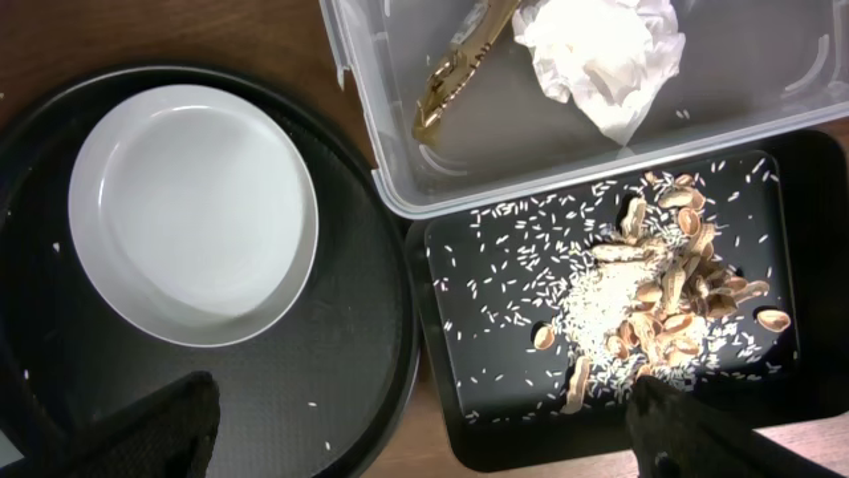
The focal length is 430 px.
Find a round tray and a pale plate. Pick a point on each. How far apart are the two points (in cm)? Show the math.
Round tray: at (313, 380), depth ≈ 33.7 cm
Pale plate: at (193, 210), depth ≈ 32.5 cm
Offset in the image plane ≈ 15.9 cm
Depth offset = 33.7 - 32.5 = 1.2 cm
Distance = √(offset in the image plane² + depth offset²) = √(15.9² + 1.2²) = 15.9 cm
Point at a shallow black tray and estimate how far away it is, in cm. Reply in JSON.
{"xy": [514, 444], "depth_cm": 31.9}
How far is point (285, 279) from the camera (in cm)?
32.2
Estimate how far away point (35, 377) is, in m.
0.353
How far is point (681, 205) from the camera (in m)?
0.300
